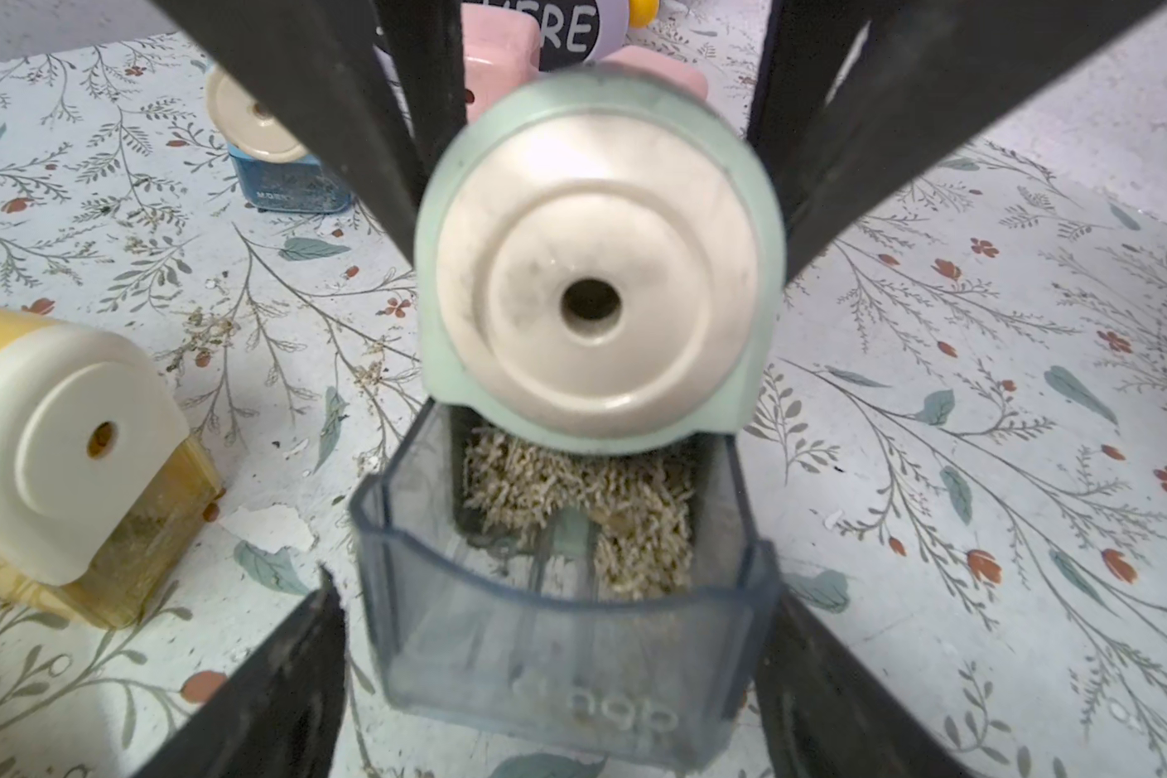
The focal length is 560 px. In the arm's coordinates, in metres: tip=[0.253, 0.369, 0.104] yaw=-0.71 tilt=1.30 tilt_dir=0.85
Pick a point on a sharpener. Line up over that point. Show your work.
Sharpener: at (592, 269)
Where the gripper would land: (535, 754)
Error right in the image ≈ 0.002 m
Error up in the image ≈ 0.023 m
Image right, in the arm's axes = (cos(yaw), sin(yaw)) = (cos(-0.71), sin(-0.71)) = (0.758, -0.652)
Image up, in the arm's axes = (-sin(yaw), cos(yaw)) = (0.652, 0.758)
Move = error right × image right + error up × image up = 0.002 × (0.758, -0.652) + 0.023 × (0.652, 0.758) = (0.017, 0.016) m
New position = tip + move = (0.253, 0.369) + (0.017, 0.016) = (0.270, 0.385) m
Length of the move = √(0.017² + 0.016²) = 0.023 m
Already lined up (within 0.02 m)? 0.023 ≥ 0.02, so no
